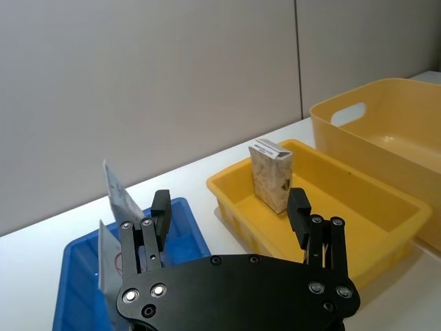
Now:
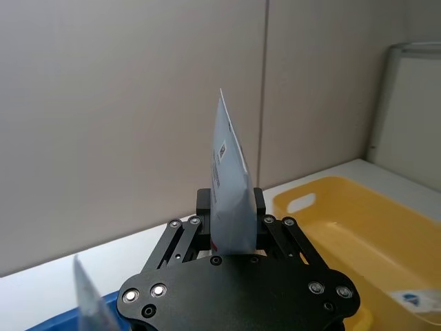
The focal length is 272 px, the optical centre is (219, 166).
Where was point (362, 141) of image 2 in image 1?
[433, 47]
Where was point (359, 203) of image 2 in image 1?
[421, 105]
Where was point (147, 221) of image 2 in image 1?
[189, 154]
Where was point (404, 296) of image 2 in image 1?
out of view
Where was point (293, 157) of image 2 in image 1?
[341, 76]
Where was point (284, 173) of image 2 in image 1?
[332, 96]
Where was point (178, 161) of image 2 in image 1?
[210, 88]
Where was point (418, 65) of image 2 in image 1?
out of view
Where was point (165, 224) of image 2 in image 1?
[206, 157]
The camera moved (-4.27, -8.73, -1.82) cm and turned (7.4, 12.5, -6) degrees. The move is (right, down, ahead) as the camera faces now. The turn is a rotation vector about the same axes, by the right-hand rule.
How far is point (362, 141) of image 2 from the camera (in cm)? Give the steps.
Match in image 1: (433, 47)
Lens distortion: small
Without the rotation = (433, 47) rotated by (-7.4, -12.5, 6) degrees = (351, 115)
Shift in y = 115 − 141 = -26 px
Pixels from centre = 115 − 166 = -51 px
Depth = (focal length × move down − pixels from centre × move ahead) ÷ shift = (272 × (-8.73) − (-51) × (-1.82)) ÷ (-26) = (-2374.56 − 92.82) ÷ (-26) = -2467.38 ÷ (-26) = 94.9 cm
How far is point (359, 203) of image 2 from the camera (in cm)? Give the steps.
Match in image 1: (421, 105)
Lens distortion: small
Without the rotation = (421, 105) rotated by (-7.4, -12.5, 6) degrees = (341, 162)
Shift in y = 162 − 203 = -41 px
Pixels from centre = 162 − 166 = -4 px
Depth = (focal length × move down − pixels from centre × move ahead) ÷ shift = (272 × (-8.73) − (-4) × (-1.82)) ÷ (-41) = (-2374.56 − 7.28) ÷ (-41) = -2381.84 ÷ (-41) = 58.1 cm
